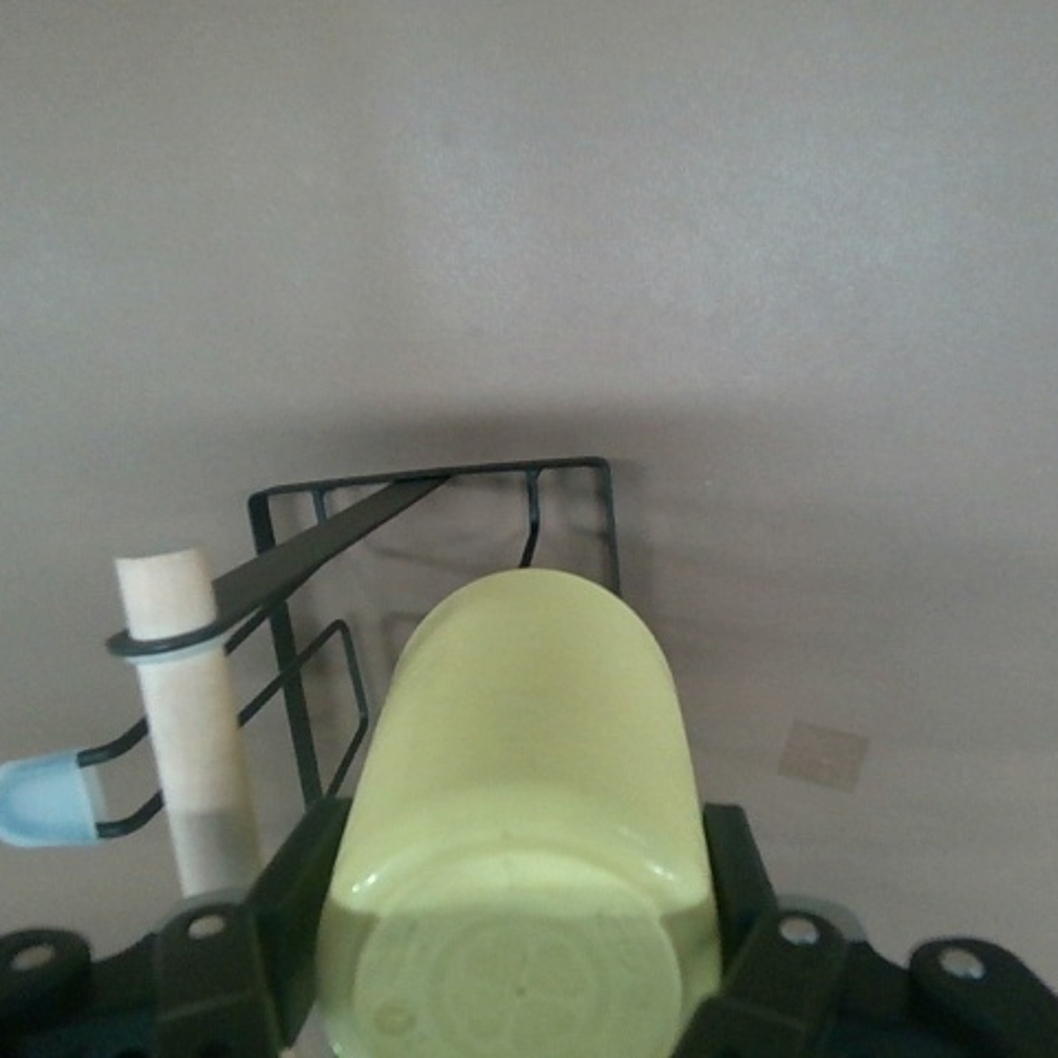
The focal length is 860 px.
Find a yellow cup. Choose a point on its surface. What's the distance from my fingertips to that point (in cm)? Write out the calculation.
Where the fingertips would meet: pixel (533, 843), depth ≈ 16.4 cm
Yellow cup: pixel (523, 909), depth ≈ 11.0 cm
Ahead = object depth - fingertip depth = 11.0 - 16.4 = -5.4 cm
Right of the fingertips ≈ 0.2 cm
Down from the fingertips ≈ -1.1 cm
Total distance = √(ahead² + right² + down²) = √((-5.4)² + 0.2² + (-1.1)²) = 5.5 cm
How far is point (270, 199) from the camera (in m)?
0.293
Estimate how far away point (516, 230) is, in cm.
28.8
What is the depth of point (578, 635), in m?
0.156
